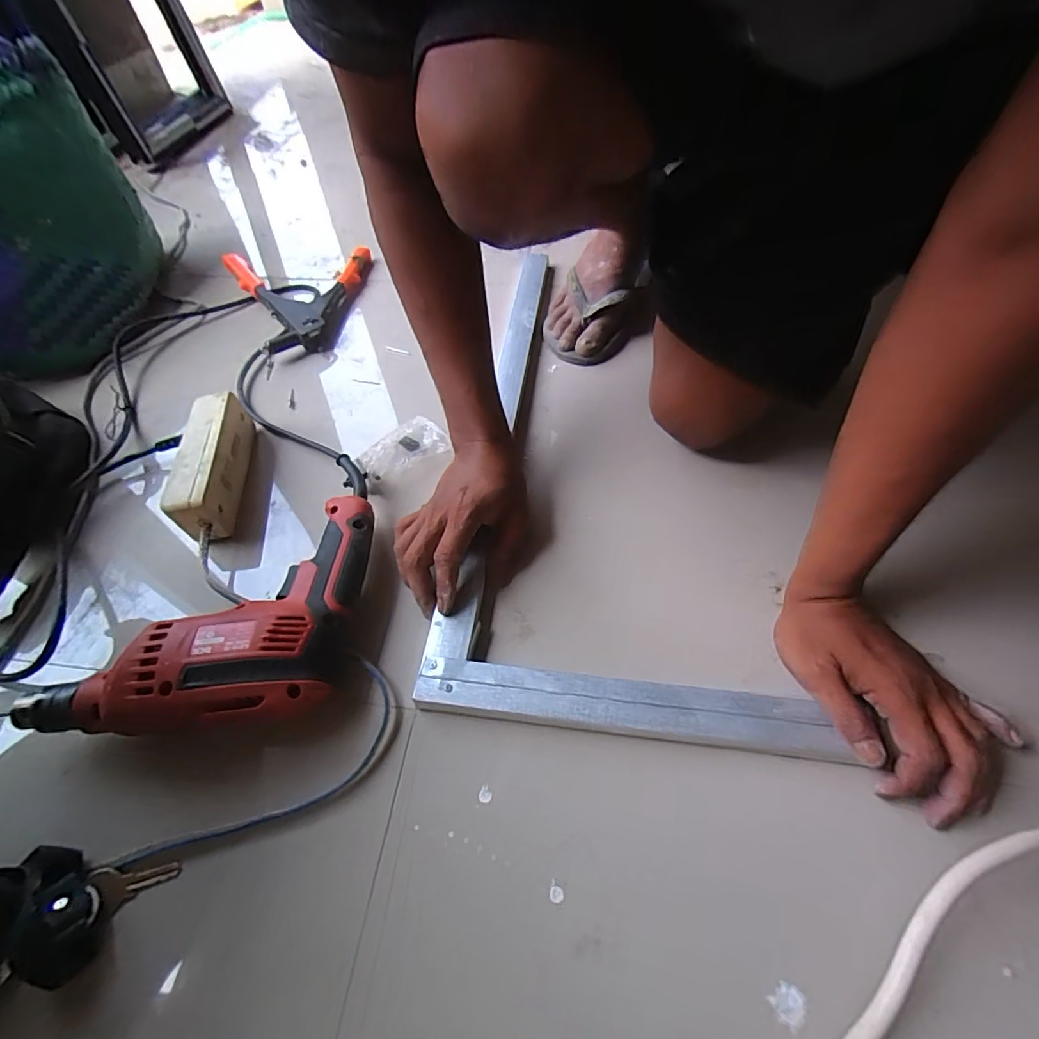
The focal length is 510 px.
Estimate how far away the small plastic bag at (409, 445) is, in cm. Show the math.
Edge pixels: (359, 466), (443, 430)
Actual size ≈ 9.5 cm
Size in pixels = √((443 - 359)² + (466 - 430)²) = 91 px
Distance = focal length · actual size / size in pixels = 510 · 9.5 / 91 = 53.2 cm
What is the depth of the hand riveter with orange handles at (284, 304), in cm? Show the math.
Edge pixels: (223, 265), (373, 265)
Actual size ≈ 20.7 cm
Size in pixels = 373 - 223 = 150 px
Distance = focal length · actual size / size in pixels = 510 · 20.7 / 150 = 70.4 cm
